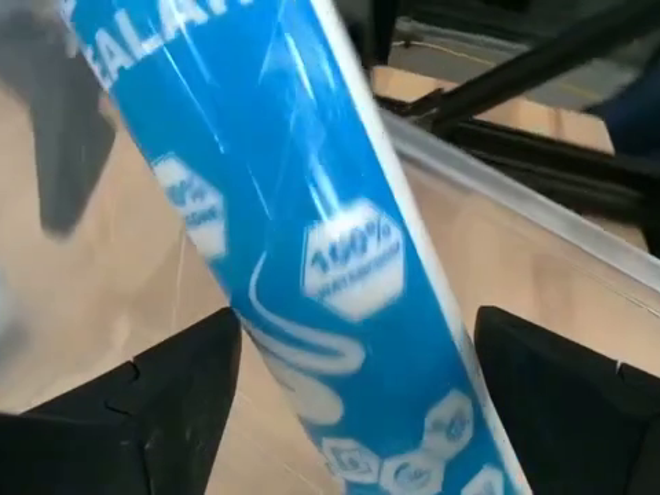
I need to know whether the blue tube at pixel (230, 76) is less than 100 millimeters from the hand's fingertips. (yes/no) Yes
